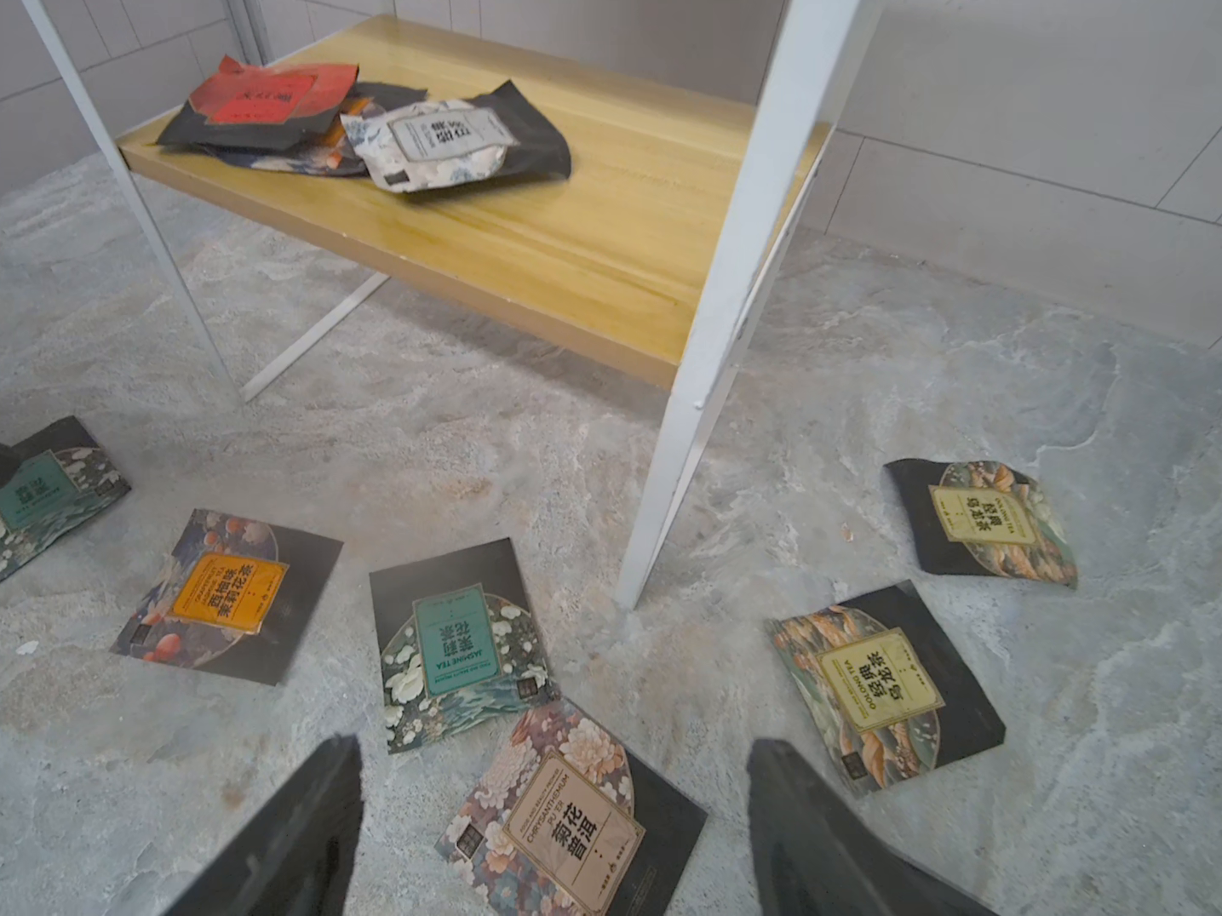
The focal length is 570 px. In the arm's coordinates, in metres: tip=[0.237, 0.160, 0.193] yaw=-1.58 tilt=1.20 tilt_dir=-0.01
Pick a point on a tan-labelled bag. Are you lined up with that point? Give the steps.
Tan-labelled bag: pixel (574, 815)
Where the gripper would land, going straight down: (551, 899)
Error right in the image ≈ 0.009 m
Error up in the image ≈ 0.027 m
Image right, in the arm's axes = (cos(yaw), sin(yaw)) = (cos(-1.58), sin(-1.58)) = (-0.009, -1.000)
Image up, in the arm's axes = (-sin(yaw), cos(yaw)) = (1.000, -0.009)
Move = error right × image right + error up × image up = 0.009 × (-0.009, -1.000) + 0.027 × (1.000, -0.009) = (0.027, -0.009) m
Target = tip + move = (0.237, 0.160) + (0.027, -0.009) = (0.264, 0.151) m
Length of the move = √(0.027² + (-0.009)²) = 0.028 m
Lined up (within 0.02 m)? 0.028 ≥ 0.02, so no
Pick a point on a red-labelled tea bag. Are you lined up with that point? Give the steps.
Red-labelled tea bag: pixel (272, 100)
Where the gripper would land, going straight down: (551, 899)
Error right in the image ≈ -0.140 m
Error up in the image ≈ 0.275 m
Image right, in the arm's axes = (cos(yaw), sin(yaw)) = (cos(-1.58), sin(-1.58)) = (-0.009, -1.000)
Image up, in the arm's axes = (-sin(yaw), cos(yaw)) = (1.000, -0.009)
Move = error right × image right + error up × image up = -0.140 × (-0.009, -1.000) + 0.275 × (1.000, -0.009) = (0.276, 0.138) m
Target = tip + move = (0.237, 0.160) + (0.276, 0.138) = (0.513, 0.298) m
Length of the move = √(0.276² + 0.138²) = 0.309 m
Lined up (within 0.02 m)? 0.309 ≥ 0.02, so no
